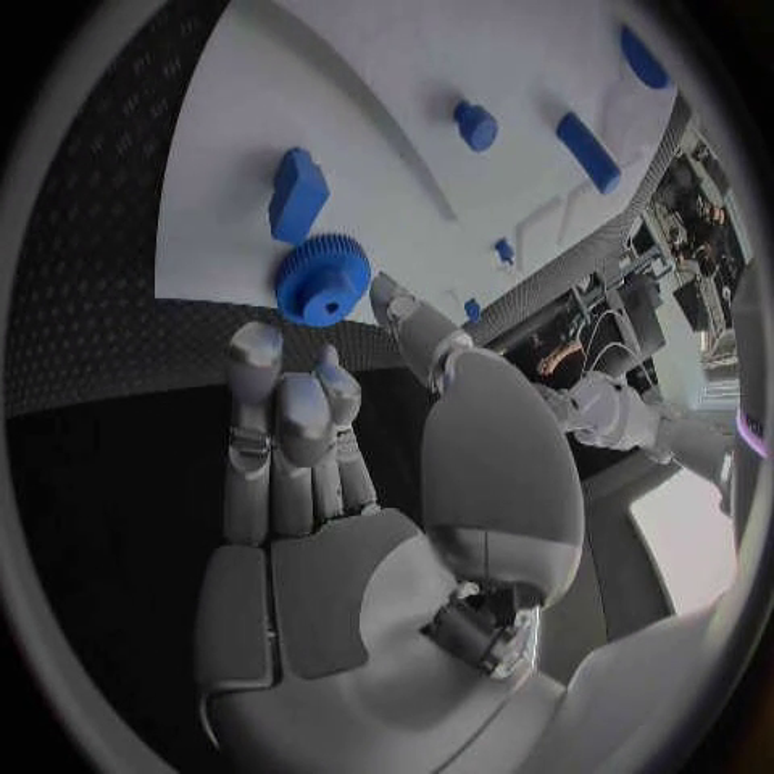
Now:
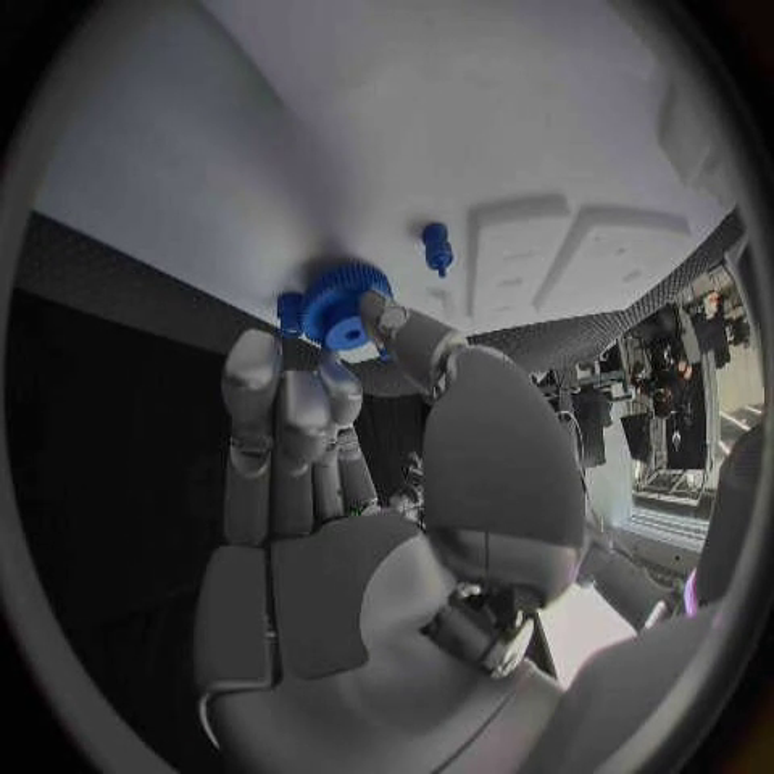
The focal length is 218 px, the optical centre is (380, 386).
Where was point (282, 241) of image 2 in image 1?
[428, 276]
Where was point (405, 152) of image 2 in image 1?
[489, 220]
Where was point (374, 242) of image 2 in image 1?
[472, 259]
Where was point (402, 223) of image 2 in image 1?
[485, 246]
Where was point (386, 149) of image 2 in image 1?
[482, 222]
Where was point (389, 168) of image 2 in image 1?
[482, 228]
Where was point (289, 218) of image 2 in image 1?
[435, 265]
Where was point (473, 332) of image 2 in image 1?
[522, 279]
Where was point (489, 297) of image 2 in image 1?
[530, 257]
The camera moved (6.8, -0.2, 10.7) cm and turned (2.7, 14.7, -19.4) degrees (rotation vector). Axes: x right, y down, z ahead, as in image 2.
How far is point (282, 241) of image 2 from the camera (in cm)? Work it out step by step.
Same point in image 1: (428, 276)
Lens distortion: too large to triangulate
Estimated depth ≈ 9.6 cm
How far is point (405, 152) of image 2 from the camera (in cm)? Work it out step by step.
Same point in image 1: (489, 220)
Lens distortion: too large to triangulate
Estimated depth ≈ 6.2 cm
